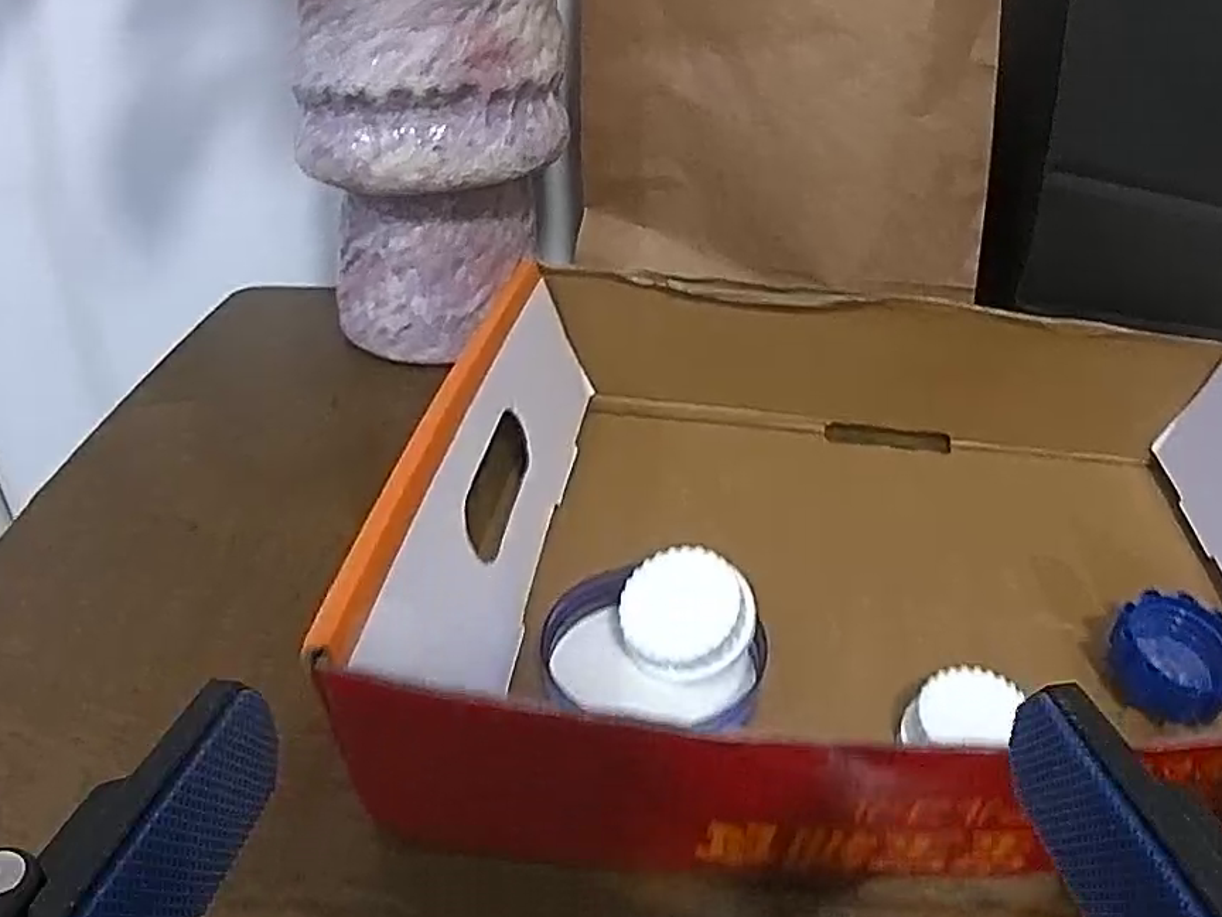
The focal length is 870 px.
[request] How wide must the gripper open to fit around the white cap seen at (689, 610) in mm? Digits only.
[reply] 41
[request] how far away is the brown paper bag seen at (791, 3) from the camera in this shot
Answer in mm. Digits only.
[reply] 359
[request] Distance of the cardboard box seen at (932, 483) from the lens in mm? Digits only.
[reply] 353
